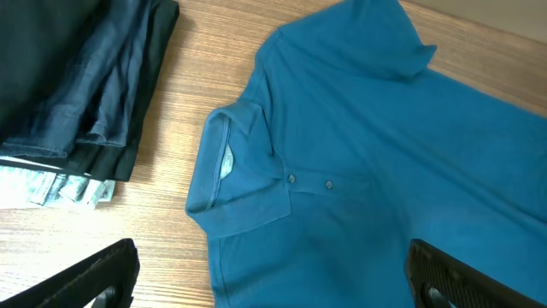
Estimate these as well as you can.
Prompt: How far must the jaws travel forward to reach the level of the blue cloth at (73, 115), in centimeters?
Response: 19.8cm.

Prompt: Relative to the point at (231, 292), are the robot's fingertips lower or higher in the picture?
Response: Higher.

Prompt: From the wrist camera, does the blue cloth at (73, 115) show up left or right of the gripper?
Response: Left.

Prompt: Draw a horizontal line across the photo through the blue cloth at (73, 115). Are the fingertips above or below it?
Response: Below.

